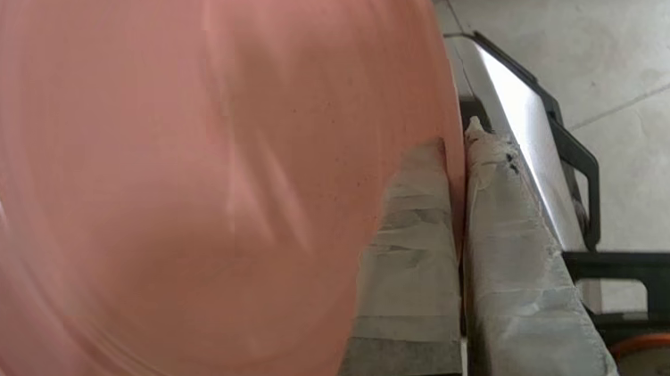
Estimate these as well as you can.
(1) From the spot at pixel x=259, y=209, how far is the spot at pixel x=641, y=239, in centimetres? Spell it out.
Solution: one hundred centimetres
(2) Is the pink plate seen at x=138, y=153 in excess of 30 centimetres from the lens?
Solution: no
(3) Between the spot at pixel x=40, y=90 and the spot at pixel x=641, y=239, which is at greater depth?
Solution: the spot at pixel x=641, y=239
